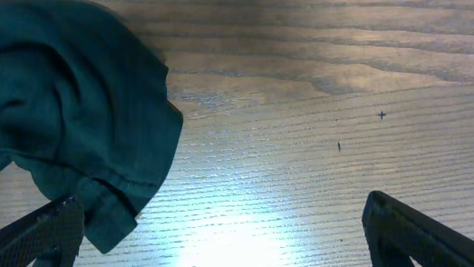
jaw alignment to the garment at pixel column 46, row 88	Left 97 millimeters; up 6 millimeters
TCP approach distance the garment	84 millimeters
